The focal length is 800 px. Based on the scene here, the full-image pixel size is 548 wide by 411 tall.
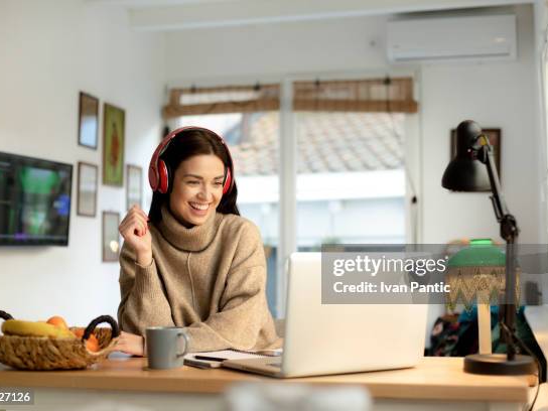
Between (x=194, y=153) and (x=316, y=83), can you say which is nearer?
(x=194, y=153)

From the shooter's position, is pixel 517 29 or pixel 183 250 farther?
pixel 517 29

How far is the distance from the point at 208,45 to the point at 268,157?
102 cm

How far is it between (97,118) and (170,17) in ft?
3.11

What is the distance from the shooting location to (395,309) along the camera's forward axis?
62.5 inches

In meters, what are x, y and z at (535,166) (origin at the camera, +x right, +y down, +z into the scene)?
(1.84, -0.27, 5.62)

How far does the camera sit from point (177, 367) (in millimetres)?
1607

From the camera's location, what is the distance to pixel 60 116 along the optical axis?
468 centimetres

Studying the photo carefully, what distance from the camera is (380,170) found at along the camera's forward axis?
19.4 feet

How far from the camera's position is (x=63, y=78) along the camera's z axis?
4.73 m

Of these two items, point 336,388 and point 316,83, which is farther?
point 316,83

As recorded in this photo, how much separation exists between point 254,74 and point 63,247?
222cm

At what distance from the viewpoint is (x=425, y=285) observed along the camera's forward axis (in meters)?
1.89

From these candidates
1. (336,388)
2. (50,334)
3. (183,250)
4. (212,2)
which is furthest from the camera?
(212,2)

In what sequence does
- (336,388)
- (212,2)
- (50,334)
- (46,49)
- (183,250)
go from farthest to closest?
(212,2), (46,49), (183,250), (50,334), (336,388)

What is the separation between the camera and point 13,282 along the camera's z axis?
4.20 metres

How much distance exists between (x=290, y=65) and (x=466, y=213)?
173cm

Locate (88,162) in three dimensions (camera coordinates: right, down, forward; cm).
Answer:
(-117, -27, 498)

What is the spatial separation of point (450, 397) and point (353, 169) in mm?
4615

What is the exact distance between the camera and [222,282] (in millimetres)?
2057

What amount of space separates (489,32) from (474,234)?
1.41m

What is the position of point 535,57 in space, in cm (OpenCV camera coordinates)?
(182, -103, 555)

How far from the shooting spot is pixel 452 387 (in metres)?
1.39
